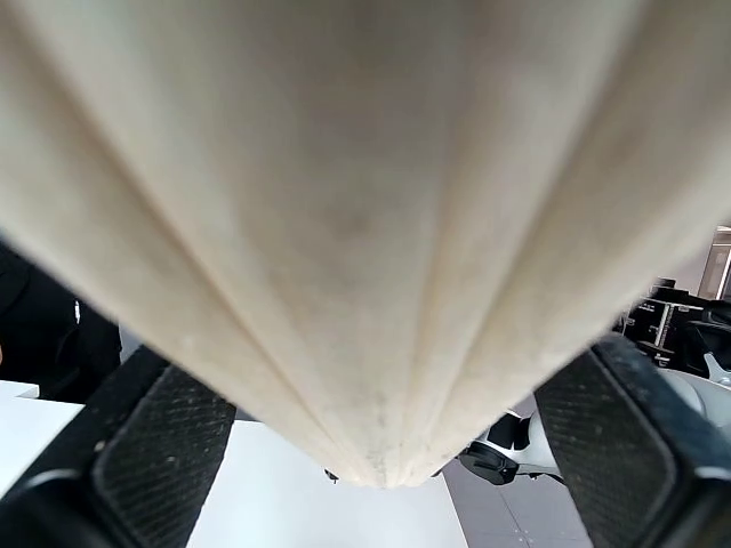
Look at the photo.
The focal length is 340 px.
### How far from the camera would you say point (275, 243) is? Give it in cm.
Roughly 6.2 centimeters.

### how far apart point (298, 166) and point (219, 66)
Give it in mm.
I'd say 25 millimeters.

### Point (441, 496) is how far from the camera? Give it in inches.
Looks like 21.1 inches.

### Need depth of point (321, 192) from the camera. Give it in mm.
Depth: 60 millimeters.

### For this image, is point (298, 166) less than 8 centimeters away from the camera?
yes

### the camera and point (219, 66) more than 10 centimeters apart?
no

